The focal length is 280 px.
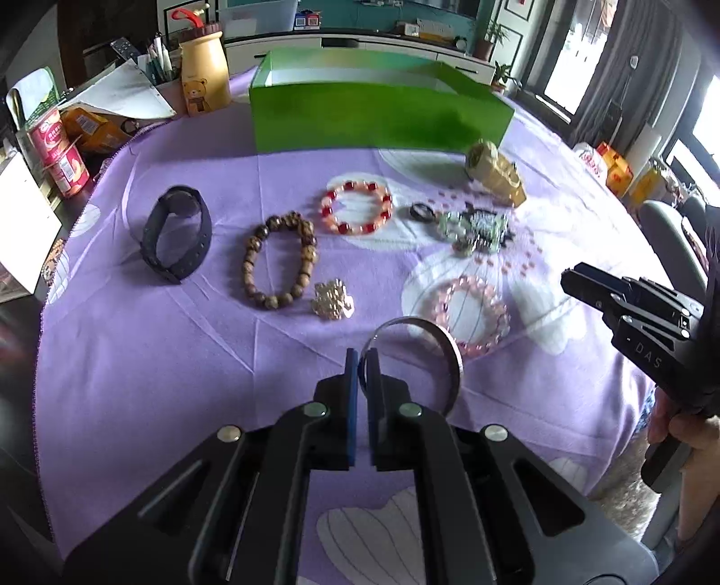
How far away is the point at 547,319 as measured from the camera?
17.3 centimetres

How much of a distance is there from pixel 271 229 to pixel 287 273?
0.038m

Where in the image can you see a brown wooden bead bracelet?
[279,260]

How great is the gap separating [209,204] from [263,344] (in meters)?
0.131

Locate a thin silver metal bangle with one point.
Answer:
[432, 342]

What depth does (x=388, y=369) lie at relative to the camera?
0.145 m

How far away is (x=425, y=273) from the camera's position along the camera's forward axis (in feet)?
0.595

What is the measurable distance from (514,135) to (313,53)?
343 mm

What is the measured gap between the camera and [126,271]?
0.152 meters

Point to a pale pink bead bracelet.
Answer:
[461, 312]

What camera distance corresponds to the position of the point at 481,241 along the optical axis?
0.664ft

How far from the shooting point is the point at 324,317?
156 mm

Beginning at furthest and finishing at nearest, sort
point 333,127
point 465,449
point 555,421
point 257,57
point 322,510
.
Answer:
1. point 257,57
2. point 333,127
3. point 555,421
4. point 322,510
5. point 465,449

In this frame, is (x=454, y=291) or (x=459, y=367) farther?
(x=454, y=291)

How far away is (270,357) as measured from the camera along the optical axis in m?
0.140

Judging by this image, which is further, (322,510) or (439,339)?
(439,339)

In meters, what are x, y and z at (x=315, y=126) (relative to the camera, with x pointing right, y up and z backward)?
(-0.041, 0.147, -0.223)

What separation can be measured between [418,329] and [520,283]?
98 mm

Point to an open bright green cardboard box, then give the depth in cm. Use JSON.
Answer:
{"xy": [378, 112], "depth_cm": 22.1}

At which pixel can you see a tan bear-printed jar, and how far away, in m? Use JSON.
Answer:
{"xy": [202, 76], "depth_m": 0.242}

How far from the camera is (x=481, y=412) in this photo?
135 mm

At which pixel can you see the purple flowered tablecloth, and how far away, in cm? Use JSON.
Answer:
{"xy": [135, 369], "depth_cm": 12.0}

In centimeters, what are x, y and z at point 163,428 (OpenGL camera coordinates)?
(-10.7, -7.8, -10.7)
